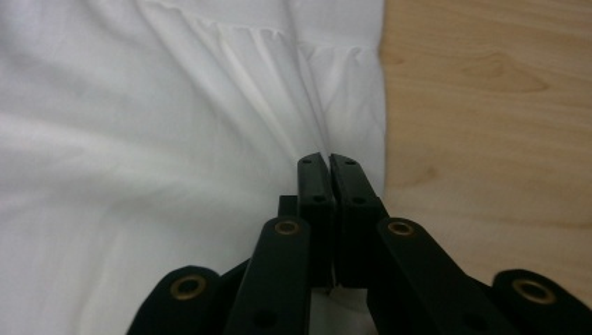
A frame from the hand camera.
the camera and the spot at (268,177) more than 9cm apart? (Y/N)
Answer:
Y.
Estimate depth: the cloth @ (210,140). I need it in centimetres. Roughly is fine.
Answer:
Depth: 15cm.
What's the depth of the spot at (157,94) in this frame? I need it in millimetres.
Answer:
The spot at (157,94) sits about 161mm away.
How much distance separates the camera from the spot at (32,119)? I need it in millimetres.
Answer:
144mm.
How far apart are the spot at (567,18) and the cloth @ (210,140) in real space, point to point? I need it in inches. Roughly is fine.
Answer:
Just about 8in.
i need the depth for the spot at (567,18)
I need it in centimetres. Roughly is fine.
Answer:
It's roughly 17cm from the lens.
